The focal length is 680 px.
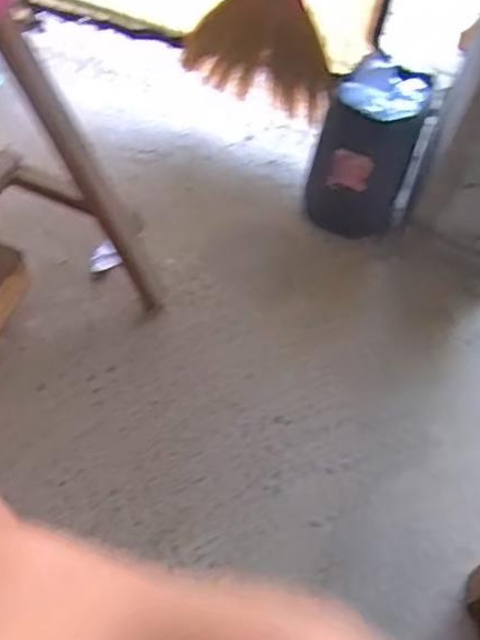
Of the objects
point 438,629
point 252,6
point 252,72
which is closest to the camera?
point 438,629

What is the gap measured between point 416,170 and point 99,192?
814 mm

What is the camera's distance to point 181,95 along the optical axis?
6.402 feet

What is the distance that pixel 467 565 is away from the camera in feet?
4.471

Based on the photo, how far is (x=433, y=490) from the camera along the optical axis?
4.828 ft

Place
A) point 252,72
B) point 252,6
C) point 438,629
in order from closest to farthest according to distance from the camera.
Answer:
point 438,629, point 252,6, point 252,72

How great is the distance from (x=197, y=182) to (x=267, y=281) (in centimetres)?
33.6

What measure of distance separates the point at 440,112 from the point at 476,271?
418mm

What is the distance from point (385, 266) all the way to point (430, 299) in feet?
0.460

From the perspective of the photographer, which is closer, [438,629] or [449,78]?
[438,629]

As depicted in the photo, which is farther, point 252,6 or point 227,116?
point 227,116

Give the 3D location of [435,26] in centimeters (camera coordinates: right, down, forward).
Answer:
(50.4, -76.0, 170.1)

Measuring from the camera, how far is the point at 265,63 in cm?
179.4

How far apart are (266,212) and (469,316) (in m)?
0.563

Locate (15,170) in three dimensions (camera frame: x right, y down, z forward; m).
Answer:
(-0.492, -0.329, 1.438)

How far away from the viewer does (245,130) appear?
2014 mm

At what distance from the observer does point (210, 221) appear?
174.5 cm

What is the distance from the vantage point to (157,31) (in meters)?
1.795

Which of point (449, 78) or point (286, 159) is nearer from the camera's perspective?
point (449, 78)

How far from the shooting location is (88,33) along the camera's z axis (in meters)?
1.895

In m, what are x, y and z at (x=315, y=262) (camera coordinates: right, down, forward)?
(0.188, -0.149, 1.712)

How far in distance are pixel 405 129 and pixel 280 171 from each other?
0.392 meters

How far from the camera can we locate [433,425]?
5.152ft
